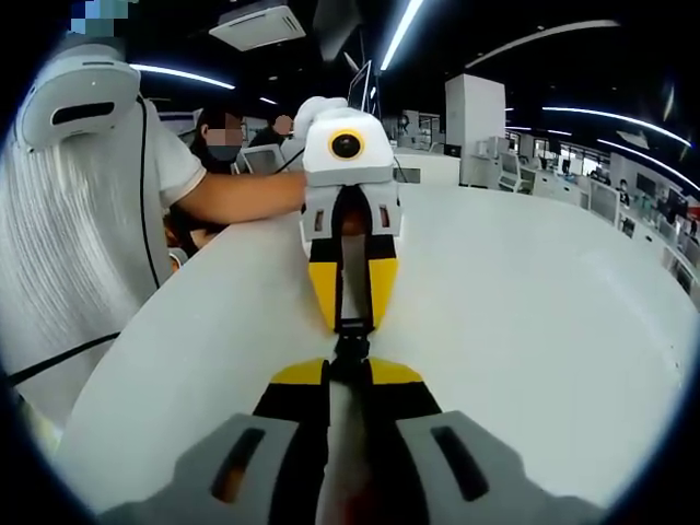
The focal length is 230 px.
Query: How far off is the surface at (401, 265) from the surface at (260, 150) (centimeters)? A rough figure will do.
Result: Straight line: 124 cm.
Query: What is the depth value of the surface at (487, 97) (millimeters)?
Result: Somewhere near 2984 mm.
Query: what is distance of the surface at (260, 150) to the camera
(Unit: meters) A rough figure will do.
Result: Maybe 1.14 m.
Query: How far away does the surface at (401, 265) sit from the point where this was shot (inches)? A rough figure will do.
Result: It's roughly 9 in from the lens.
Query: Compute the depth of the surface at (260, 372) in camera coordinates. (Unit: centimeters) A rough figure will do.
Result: Roughly 13 cm.
